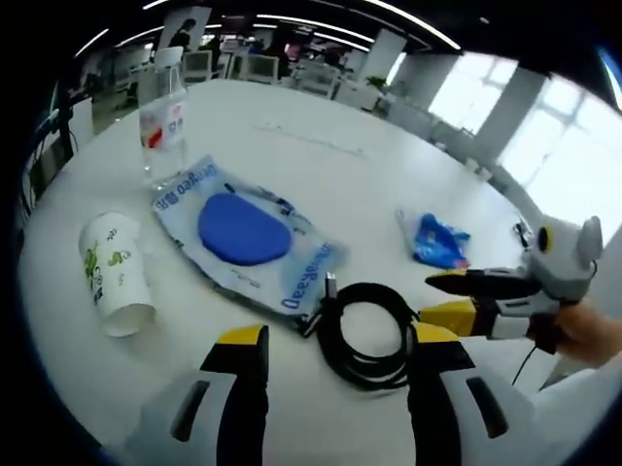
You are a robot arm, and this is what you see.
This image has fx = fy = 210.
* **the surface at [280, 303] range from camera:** 6.0 in
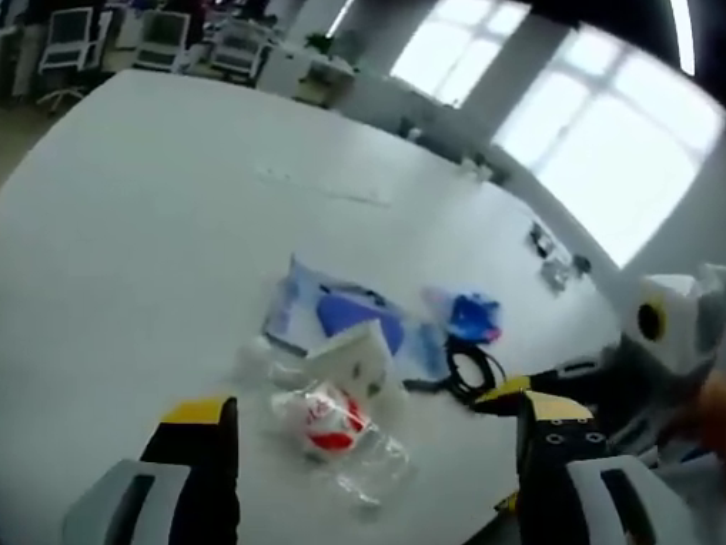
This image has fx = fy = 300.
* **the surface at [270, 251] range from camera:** 14.5 in
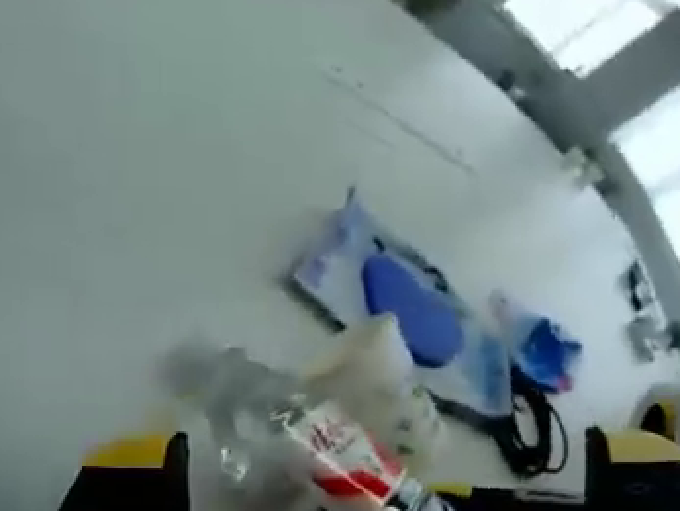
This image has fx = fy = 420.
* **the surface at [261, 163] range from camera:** 12.3 in
